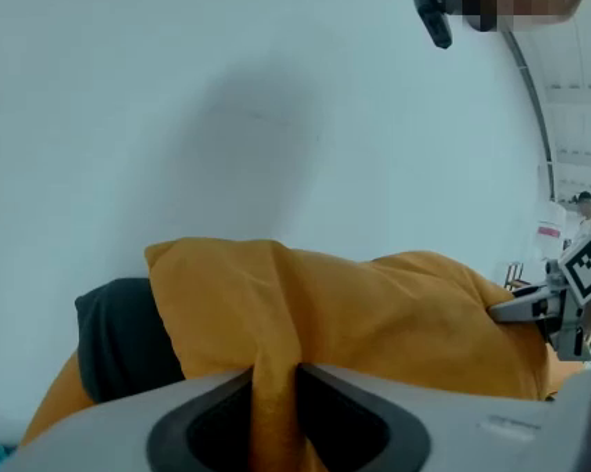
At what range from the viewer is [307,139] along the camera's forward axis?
36.5 centimetres

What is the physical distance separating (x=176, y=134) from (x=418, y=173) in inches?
21.91

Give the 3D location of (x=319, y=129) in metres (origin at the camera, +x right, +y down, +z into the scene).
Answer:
(0.045, -0.197, 0.372)

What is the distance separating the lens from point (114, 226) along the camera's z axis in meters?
0.239

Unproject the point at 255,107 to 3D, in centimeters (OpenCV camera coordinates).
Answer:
(-6.1, -21.2, 31.6)

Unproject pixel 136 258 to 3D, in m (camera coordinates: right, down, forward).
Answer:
(-0.235, 0.027, 0.258)

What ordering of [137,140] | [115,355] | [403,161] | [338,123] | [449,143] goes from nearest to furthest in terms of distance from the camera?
[115,355]
[137,140]
[338,123]
[403,161]
[449,143]

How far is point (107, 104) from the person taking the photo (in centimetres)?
21.2

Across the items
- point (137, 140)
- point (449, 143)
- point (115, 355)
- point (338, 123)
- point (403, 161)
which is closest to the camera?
point (115, 355)

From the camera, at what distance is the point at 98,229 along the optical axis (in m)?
0.228

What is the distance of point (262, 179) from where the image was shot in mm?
338

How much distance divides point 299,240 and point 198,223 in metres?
0.178

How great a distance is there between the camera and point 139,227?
25.8 centimetres

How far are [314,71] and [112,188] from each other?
399 mm

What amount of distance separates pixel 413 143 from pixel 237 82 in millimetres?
438

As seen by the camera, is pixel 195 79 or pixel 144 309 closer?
pixel 144 309

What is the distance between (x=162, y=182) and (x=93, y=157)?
112 mm

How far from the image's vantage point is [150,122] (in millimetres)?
248

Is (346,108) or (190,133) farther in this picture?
(346,108)

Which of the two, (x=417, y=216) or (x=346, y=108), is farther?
(x=417, y=216)

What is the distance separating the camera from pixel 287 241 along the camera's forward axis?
0.370 m

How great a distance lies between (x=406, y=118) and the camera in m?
0.475

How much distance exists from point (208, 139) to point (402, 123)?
1.474 ft
